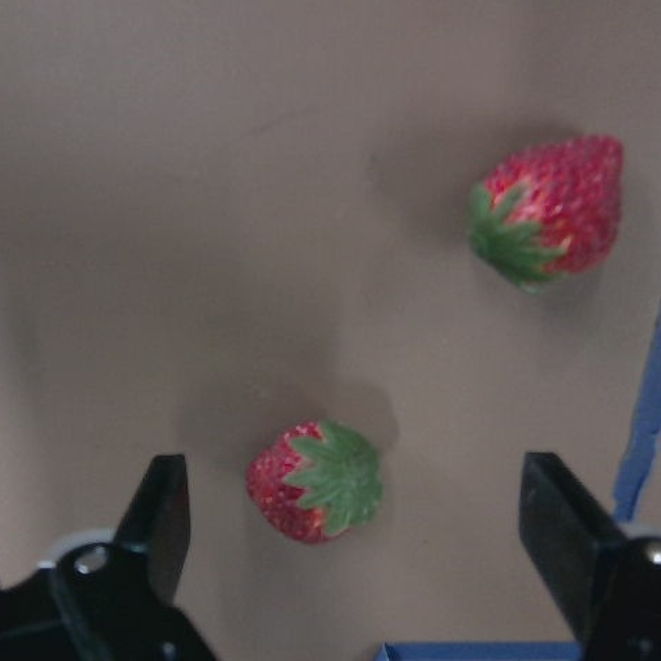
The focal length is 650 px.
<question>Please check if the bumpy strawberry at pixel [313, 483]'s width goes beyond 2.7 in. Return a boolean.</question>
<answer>False</answer>
